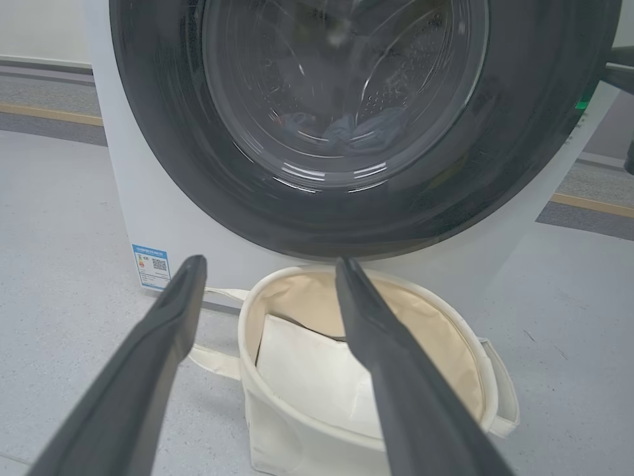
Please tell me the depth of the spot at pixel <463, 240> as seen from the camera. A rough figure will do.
48 centimeters
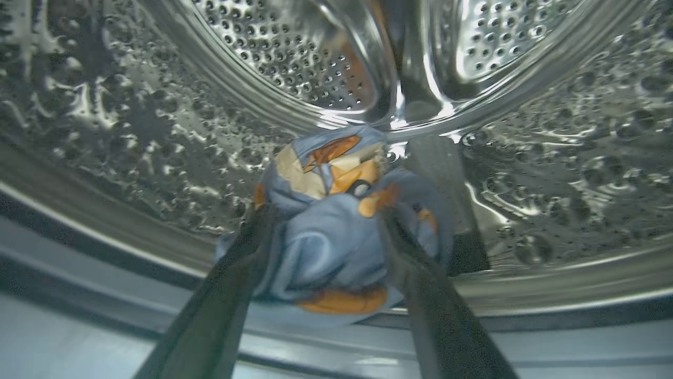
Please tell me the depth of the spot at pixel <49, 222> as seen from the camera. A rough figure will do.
12 centimeters
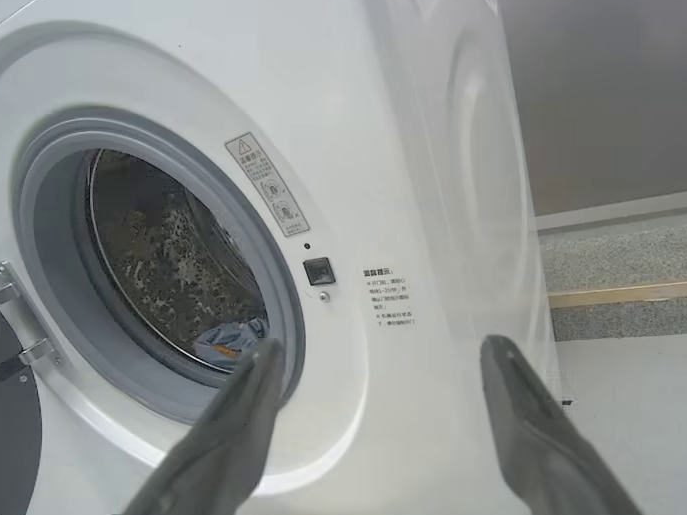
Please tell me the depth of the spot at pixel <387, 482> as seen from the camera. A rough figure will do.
45 centimeters
